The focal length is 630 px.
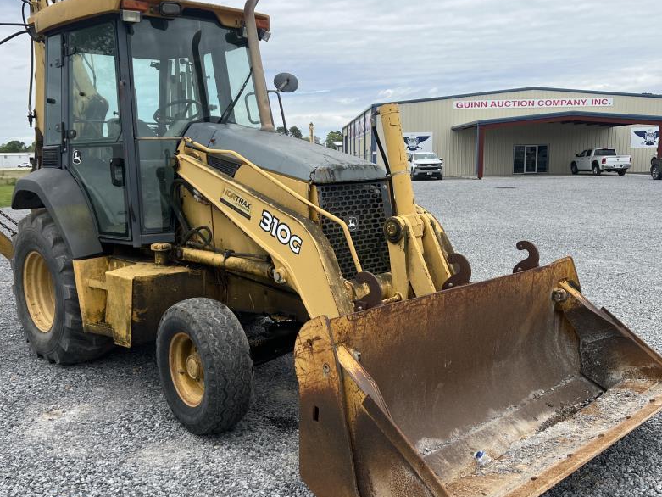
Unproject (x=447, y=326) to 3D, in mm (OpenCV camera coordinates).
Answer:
(642, 434, 3498)

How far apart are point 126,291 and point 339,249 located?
1.54 metres

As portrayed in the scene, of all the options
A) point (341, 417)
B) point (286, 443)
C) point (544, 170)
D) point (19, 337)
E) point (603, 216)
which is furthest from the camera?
point (544, 170)

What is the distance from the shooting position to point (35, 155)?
6225 millimetres

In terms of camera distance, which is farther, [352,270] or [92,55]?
[92,55]

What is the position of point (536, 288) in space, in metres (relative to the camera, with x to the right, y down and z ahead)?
(1.30, 0.26, 4.01)

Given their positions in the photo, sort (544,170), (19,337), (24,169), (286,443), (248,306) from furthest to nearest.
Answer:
1. (24,169)
2. (544,170)
3. (19,337)
4. (248,306)
5. (286,443)

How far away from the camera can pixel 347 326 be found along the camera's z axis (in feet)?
9.85

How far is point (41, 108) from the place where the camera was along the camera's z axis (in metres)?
5.79

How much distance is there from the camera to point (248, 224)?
159 inches

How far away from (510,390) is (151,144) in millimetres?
2969

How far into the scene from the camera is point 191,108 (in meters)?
4.73

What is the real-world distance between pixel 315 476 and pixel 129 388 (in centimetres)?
225

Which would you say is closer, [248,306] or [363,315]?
[363,315]

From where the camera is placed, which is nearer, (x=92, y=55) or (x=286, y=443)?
(x=286, y=443)

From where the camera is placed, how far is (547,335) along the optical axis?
4.08 m

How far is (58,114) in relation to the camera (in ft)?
17.3

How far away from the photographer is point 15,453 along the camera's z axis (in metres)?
3.69

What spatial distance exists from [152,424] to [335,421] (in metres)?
1.72

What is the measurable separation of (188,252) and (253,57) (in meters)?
1.46

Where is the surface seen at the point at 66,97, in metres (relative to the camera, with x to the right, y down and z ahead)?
(-2.14, -1.22, 5.10)

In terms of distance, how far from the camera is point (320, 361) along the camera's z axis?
291cm

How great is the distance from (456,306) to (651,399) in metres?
1.23
